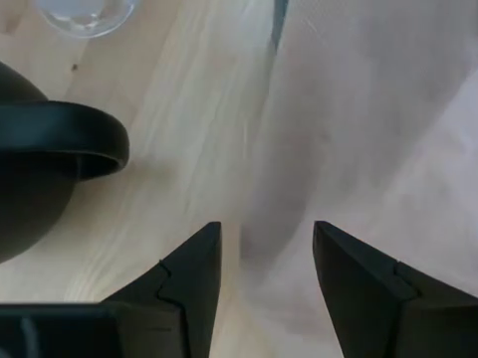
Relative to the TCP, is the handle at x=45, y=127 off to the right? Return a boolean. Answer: False
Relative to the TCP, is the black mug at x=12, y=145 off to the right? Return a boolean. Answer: False
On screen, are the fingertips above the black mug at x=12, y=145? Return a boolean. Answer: False.
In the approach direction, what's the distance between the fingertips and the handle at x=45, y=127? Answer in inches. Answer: Roughly 0.4 inches.
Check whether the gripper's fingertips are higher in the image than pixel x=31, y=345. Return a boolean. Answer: True.
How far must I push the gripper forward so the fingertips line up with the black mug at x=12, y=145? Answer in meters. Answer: 0.007 meters forward.
